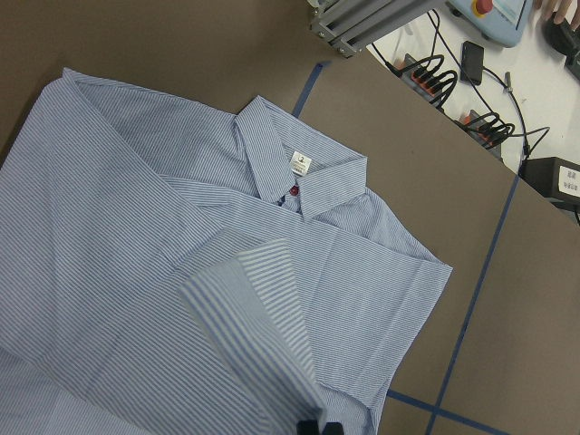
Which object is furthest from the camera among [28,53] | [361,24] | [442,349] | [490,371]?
[490,371]

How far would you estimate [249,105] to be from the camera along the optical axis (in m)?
0.483

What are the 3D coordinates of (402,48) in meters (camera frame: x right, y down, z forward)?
(0.190, -0.290, 0.712)

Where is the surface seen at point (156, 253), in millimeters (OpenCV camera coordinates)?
(-141, 35, 442)

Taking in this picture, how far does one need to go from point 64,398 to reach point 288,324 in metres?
0.337

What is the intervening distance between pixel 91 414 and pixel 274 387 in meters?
0.339

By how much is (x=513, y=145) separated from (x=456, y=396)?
50.6 centimetres

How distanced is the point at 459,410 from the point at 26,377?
0.593 metres

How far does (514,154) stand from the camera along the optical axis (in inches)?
33.50

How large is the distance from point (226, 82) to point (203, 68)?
0.093 feet

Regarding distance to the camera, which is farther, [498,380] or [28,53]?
[498,380]

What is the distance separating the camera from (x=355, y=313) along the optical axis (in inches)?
21.89

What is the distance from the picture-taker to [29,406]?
39.3cm

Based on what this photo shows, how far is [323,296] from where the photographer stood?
535 mm

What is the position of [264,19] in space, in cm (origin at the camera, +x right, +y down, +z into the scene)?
(-3.1, -23.6, 49.5)

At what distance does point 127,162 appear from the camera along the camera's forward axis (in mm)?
428

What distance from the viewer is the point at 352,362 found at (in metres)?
0.553

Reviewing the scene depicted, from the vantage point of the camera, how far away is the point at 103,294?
0.420 metres

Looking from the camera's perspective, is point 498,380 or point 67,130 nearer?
point 67,130

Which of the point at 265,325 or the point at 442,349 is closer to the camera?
the point at 265,325

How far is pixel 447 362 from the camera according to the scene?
64.0 centimetres

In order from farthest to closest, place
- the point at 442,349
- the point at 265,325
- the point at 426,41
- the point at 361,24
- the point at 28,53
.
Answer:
the point at 426,41
the point at 442,349
the point at 361,24
the point at 28,53
the point at 265,325

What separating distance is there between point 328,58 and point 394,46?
0.746ft
